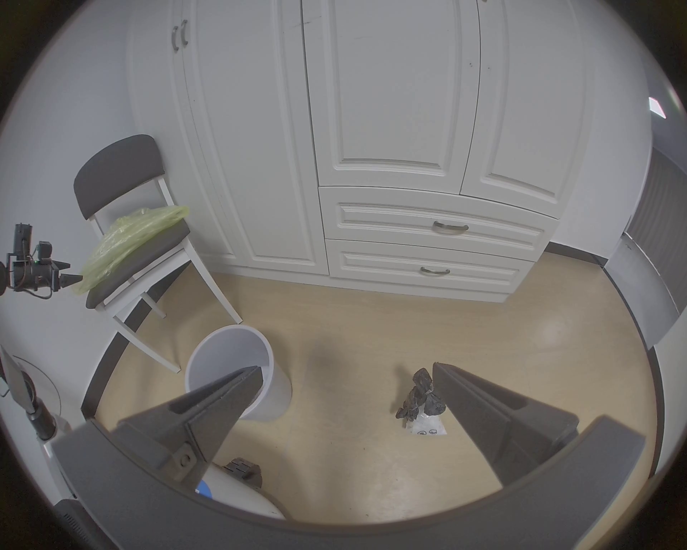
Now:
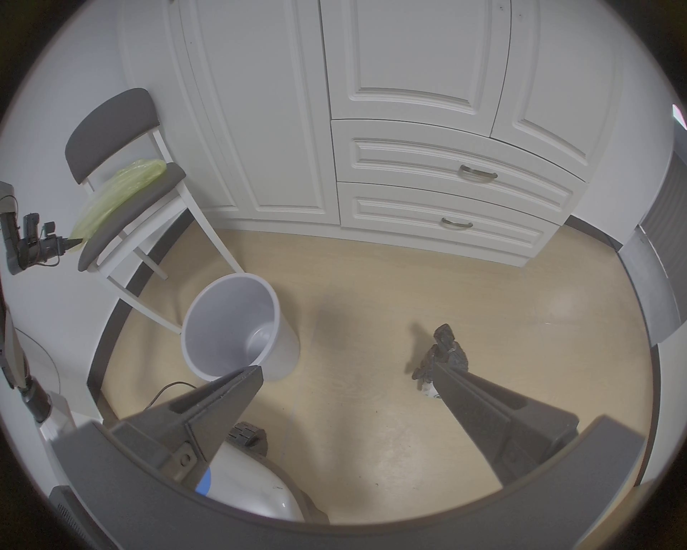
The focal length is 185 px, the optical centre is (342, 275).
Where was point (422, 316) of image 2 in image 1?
[406, 358]
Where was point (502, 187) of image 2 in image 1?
[474, 236]
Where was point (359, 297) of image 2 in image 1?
[347, 342]
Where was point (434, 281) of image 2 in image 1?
[417, 324]
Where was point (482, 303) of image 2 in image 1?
[464, 341]
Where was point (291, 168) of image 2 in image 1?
[284, 225]
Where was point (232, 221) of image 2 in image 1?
[229, 266]
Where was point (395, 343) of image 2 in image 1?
[380, 385]
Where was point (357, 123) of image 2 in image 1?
[341, 189]
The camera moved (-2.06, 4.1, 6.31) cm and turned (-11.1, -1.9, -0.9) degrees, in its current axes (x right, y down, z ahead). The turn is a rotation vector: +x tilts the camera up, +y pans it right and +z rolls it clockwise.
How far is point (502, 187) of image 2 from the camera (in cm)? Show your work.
Same point in image 1: (474, 236)
Lens distortion: too large to triangulate
Depth by eye ~ 39.4 cm
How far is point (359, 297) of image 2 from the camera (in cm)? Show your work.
Same point in image 1: (347, 342)
Lens distortion: small
Without the rotation = (347, 342) rotated by (11.1, 1.9, 0.9) degrees = (352, 304)
Parallax in x = 352 - 359 = -7 px, too small to triangulate
Depth by eye ~ 59.9 cm
